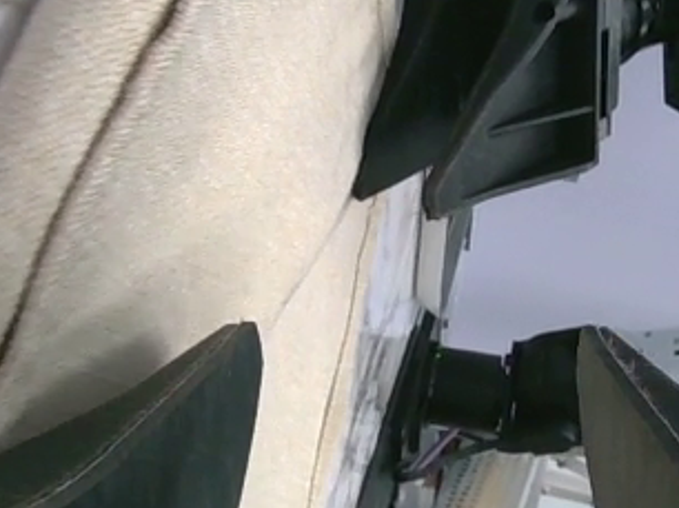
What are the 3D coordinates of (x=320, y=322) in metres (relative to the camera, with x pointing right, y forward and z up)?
(-0.006, 0.301, -0.023)

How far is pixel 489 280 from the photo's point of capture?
38.46 inches

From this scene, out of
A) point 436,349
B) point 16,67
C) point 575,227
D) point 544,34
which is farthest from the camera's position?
point 575,227

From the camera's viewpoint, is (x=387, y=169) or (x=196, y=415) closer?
(x=196, y=415)

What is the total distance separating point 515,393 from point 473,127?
15.41 inches

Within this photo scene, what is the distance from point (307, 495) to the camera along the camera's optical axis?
0.326 meters

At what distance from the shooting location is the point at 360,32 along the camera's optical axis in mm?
265

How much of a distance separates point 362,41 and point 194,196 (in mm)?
128

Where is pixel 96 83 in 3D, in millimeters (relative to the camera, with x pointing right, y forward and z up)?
(-32, 118, 23)

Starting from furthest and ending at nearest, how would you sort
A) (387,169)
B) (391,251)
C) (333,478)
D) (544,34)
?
(391,251)
(333,478)
(387,169)
(544,34)

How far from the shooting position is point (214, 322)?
0.190 meters

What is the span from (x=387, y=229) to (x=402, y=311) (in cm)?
12.6

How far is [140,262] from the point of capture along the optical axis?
0.147 m

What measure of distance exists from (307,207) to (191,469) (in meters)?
0.138

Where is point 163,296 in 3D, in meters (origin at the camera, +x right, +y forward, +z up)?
(-0.031, 0.160, -0.007)

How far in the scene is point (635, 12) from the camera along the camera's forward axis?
1.182ft

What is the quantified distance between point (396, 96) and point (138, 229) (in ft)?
0.638

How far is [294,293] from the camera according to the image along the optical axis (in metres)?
0.258

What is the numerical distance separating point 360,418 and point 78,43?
13.76 inches

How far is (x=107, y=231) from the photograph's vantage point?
0.132m

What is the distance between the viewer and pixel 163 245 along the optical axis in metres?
0.155

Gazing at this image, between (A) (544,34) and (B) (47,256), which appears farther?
(A) (544,34)

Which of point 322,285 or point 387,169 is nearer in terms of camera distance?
point 322,285
